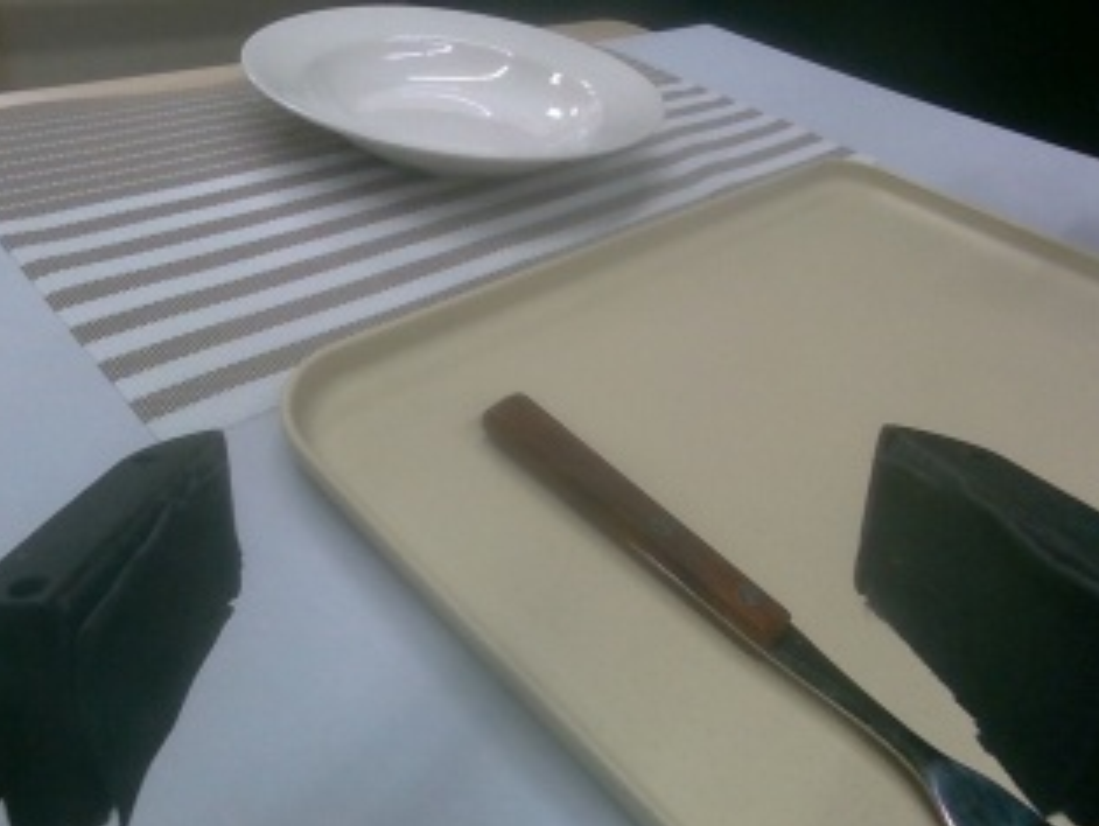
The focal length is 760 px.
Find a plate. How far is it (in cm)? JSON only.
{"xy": [470, 96], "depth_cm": 44.0}
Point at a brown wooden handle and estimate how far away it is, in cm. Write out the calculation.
Location: (530, 435)
Endpoints: (495, 406), (776, 638)
Apparent size = sqrt((776 - 495)^2 + (638 - 406)^2) = 364 px
Actual size: about 9.8 cm
Depth = focal length * actual size / apparent size = 760 * 9.8 / 364 = 20.5 cm
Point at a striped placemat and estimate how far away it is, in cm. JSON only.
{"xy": [218, 239], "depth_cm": 30.4}
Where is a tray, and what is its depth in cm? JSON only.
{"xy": [831, 306], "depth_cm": 32.0}
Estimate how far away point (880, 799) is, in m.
0.164
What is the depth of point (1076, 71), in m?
0.644
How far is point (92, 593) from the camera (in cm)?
6.0
